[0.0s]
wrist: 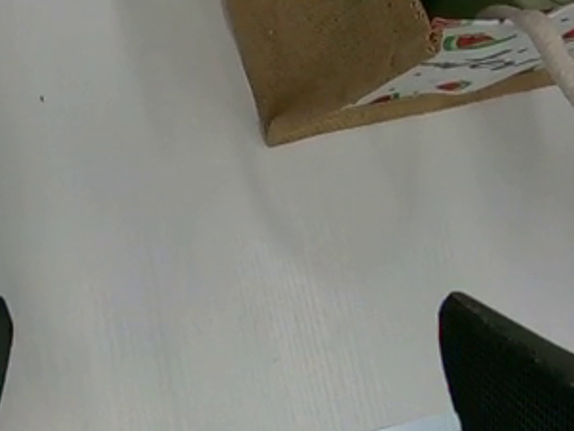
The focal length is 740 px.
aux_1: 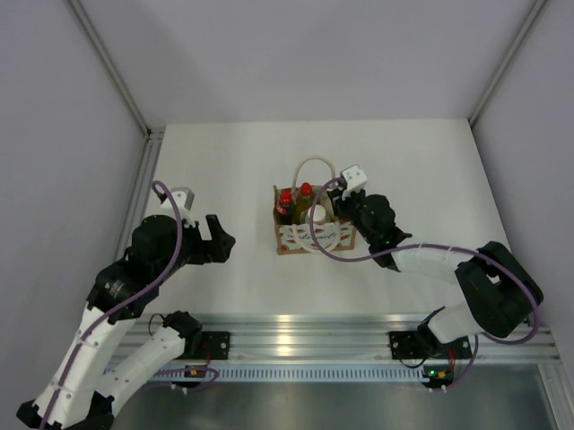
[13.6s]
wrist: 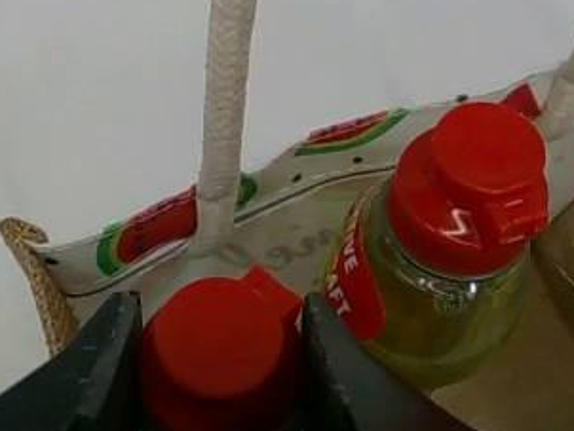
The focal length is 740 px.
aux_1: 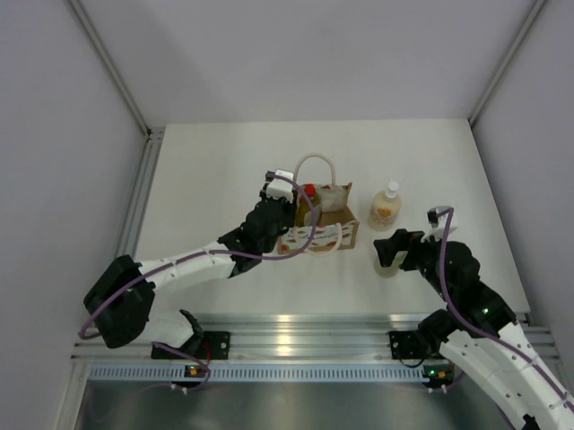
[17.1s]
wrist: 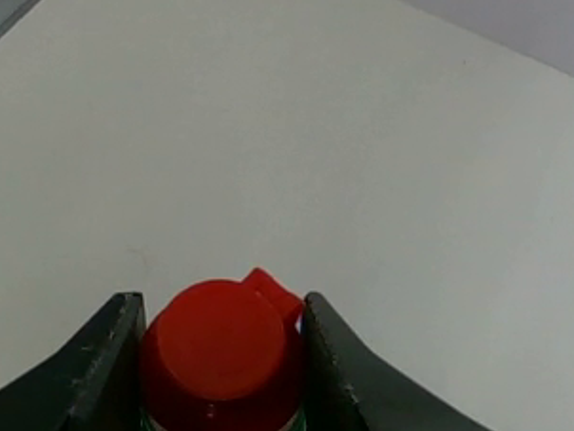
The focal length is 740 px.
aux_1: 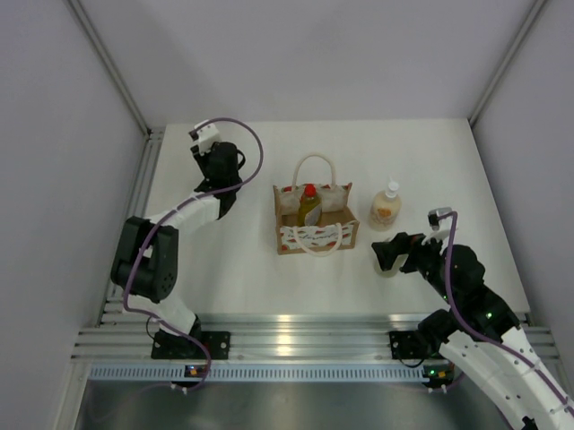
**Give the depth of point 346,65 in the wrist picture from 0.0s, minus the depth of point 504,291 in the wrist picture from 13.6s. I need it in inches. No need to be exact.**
7 in

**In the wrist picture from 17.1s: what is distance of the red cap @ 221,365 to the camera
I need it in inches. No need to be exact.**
About 5 in

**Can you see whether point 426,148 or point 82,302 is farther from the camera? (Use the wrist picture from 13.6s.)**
Point 82,302

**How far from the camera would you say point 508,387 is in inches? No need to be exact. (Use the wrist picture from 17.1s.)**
About 13 in

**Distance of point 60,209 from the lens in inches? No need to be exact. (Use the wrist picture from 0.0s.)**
About 15 in

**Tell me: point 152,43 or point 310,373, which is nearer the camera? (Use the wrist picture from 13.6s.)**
Point 310,373

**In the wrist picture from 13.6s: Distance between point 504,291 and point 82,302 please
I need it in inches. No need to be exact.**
About 4 in

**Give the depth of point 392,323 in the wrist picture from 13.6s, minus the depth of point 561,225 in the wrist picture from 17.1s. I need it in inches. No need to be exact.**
-9 in

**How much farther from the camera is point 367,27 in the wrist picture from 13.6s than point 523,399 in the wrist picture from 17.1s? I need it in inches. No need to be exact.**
3 in

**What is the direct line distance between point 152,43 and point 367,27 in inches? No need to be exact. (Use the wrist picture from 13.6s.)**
About 5 in

